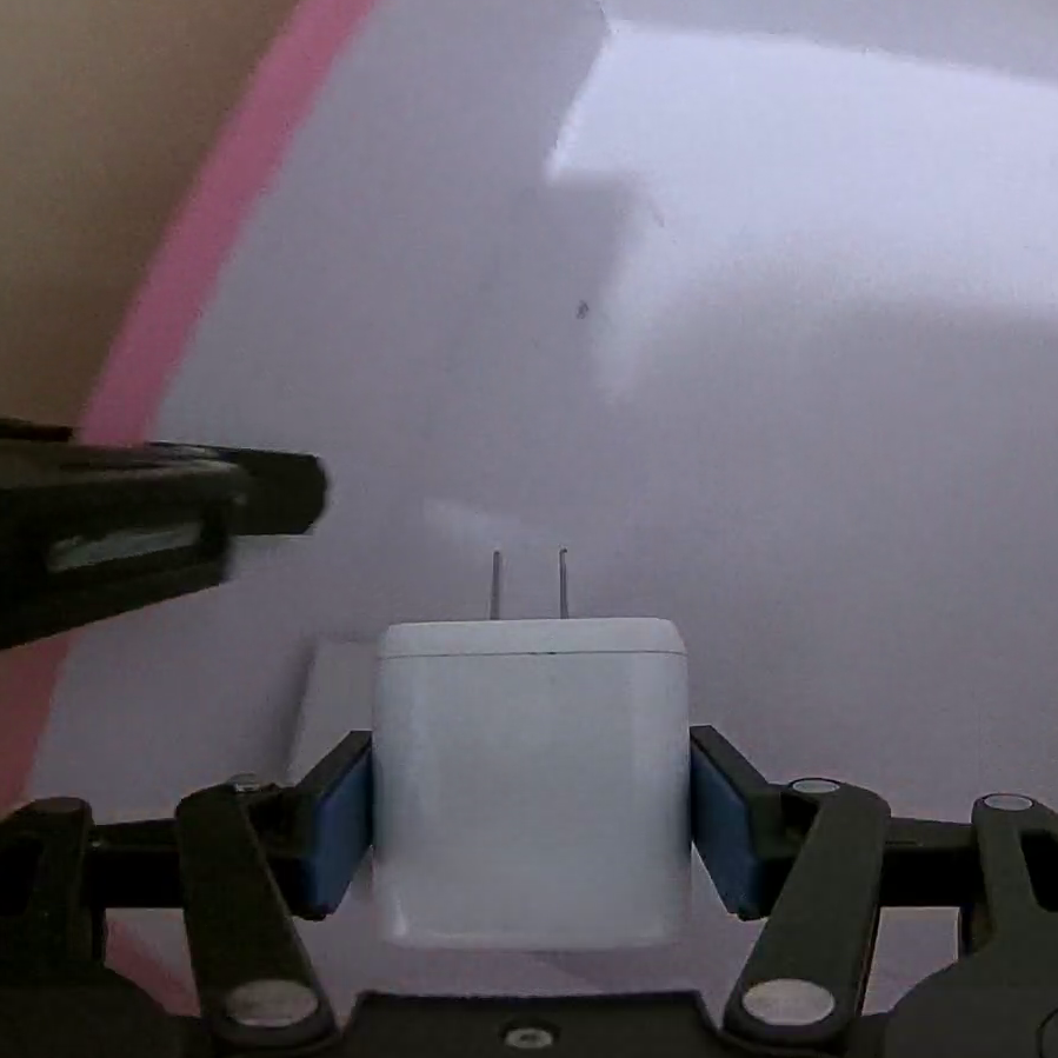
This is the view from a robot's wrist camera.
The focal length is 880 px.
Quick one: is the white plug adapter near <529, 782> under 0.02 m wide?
No
